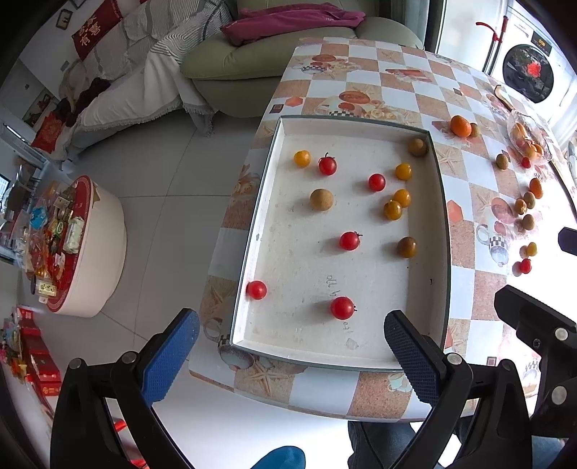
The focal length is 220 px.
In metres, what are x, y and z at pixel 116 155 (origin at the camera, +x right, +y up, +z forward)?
(-1.428, 0.745, 1.290)

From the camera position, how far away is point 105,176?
124.4 cm

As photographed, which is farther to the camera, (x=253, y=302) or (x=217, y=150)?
(x=217, y=150)

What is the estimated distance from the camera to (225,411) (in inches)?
27.65

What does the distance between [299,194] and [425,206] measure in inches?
6.21

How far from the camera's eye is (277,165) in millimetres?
280

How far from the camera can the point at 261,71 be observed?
25.77 inches

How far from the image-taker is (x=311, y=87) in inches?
12.90

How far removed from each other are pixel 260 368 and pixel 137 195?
1333 millimetres

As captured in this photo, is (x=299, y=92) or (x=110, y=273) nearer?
(x=299, y=92)

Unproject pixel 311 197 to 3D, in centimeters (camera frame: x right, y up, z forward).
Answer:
(2.2, 5.3, 24.1)

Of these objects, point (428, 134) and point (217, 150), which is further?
point (217, 150)

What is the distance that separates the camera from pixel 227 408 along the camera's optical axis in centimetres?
70.5

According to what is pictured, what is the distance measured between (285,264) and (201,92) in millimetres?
1015

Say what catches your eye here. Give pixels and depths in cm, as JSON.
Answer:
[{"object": "green sofa", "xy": [260, 72], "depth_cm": 66.3}, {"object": "round low table", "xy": [99, 252], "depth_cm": 74.3}, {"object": "red tomato", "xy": [342, 307], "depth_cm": 19.9}, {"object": "white tray", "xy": [252, 231], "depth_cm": 23.0}]

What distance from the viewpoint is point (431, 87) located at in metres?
0.293

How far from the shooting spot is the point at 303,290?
0.230 m

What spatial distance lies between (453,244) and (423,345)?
21.0 cm
